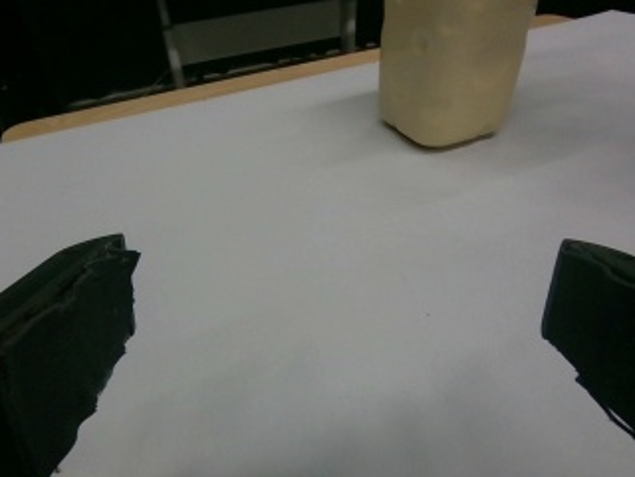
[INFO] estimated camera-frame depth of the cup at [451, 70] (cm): 29.4
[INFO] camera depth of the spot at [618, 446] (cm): 16.6
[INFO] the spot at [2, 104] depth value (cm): 125.4
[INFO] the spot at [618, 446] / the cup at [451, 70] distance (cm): 23.1
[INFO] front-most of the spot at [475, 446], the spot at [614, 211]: spot at [475, 446]
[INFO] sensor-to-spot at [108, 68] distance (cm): 176.0
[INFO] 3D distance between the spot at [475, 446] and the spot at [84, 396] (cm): 14.7
